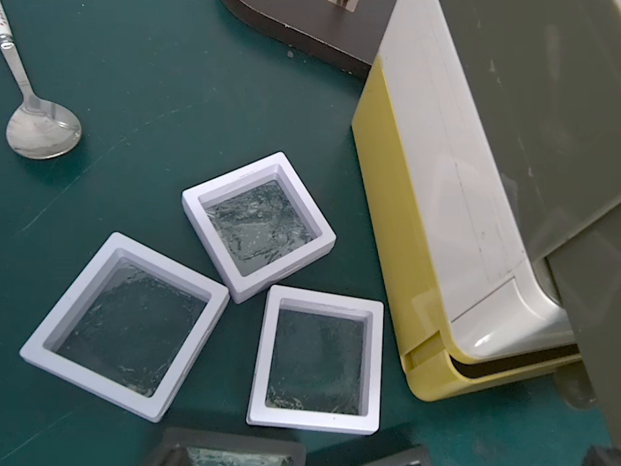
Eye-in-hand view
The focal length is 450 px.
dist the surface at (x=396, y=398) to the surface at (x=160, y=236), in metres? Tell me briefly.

About 0.166m, straight-line.

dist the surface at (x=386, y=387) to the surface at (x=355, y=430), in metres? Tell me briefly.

About 0.035m, straight-line.

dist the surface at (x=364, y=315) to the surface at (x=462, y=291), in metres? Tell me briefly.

About 0.080m, straight-line.

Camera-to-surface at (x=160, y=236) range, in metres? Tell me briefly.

Roughly 0.286m from the viewpoint.

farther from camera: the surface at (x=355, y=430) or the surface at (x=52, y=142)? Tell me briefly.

The surface at (x=52, y=142).

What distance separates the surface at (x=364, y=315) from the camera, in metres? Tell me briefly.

Maybe 0.273m.

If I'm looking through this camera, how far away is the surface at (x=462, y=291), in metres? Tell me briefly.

Roughly 0.206m.

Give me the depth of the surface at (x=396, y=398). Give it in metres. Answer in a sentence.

I'd estimate 0.267m.

